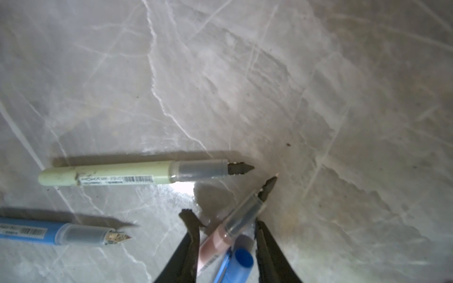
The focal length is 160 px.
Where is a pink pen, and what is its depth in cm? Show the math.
Location: (217, 243)
Edge pixels: (227, 216), (242, 230)
Size in the image = sqrt((242 - 227)**2 + (230 - 216)**2) = 21 px
Actual size ~ 1.1 cm
Distance from the camera = focal length * actual size / size in the image = 160 * 1.1 / 21 = 8.4 cm
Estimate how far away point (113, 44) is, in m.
0.081
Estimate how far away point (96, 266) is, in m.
0.114
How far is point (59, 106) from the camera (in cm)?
9.0
